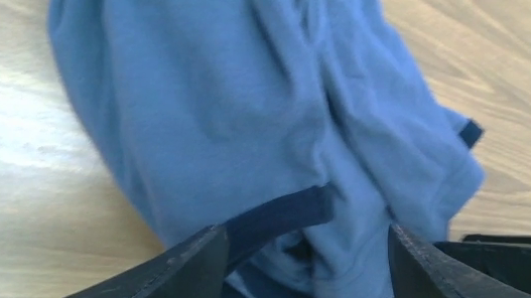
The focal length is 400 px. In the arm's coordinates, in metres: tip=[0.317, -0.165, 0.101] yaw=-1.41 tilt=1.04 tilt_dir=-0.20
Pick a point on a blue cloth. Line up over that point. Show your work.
Blue cloth: pixel (240, 77)
Going straight down, the gripper lands at: (281, 231)
Offset right in the image ≈ -0.023 m
Offset up in the image ≈ 0.059 m
Image right, in the arm's axes = (cos(yaw), sin(yaw)) = (cos(-1.41), sin(-1.41)) = (0.160, -0.987)
Image up, in the arm's axes = (-sin(yaw), cos(yaw)) = (0.987, 0.160)
Move = offset right × image right + offset up × image up = -0.023 × (0.160, -0.987) + 0.059 × (0.987, 0.160) = (0.055, 0.032) m
Target = tip + move = (0.317, -0.165) + (0.055, 0.032) = (0.372, -0.133) m
Length of the move = √(0.055² + 0.032²) = 0.064 m
Lined up already (within 0.02 m)? 0.064 ≥ 0.02, so no
